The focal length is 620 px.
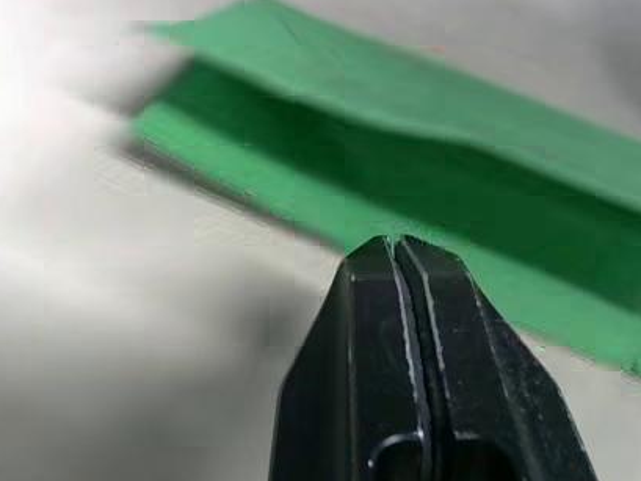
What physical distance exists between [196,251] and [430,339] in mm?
83

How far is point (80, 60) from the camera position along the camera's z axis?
0.17 m

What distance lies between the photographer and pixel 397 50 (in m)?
0.18

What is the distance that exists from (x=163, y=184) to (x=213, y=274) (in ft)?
0.09

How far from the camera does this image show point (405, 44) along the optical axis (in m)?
0.19

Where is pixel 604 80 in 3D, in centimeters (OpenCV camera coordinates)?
(9.4, -5.3, 19.8)

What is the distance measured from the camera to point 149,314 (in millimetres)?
132

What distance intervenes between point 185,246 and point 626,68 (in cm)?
16.0

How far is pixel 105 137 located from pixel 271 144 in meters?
0.04

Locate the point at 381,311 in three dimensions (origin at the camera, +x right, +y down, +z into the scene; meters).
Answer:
(0.007, 0.008, 0.071)

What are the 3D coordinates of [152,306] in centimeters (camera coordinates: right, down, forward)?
(-3.5, 1.4, 13.3)

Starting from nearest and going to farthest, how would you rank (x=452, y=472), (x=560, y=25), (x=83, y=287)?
(x=452, y=472) → (x=83, y=287) → (x=560, y=25)

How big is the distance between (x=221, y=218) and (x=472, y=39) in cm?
10.5

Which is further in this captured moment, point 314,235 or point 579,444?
point 314,235

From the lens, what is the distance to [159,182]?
0.15 meters

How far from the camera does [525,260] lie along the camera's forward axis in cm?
13.4

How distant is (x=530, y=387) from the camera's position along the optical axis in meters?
0.07

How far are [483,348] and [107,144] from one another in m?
0.12

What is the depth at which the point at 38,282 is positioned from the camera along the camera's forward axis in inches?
5.26

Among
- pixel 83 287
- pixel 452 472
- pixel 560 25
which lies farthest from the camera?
pixel 560 25

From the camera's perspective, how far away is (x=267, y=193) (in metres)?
0.15

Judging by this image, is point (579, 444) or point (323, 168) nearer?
point (579, 444)

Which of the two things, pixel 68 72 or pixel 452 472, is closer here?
pixel 452 472
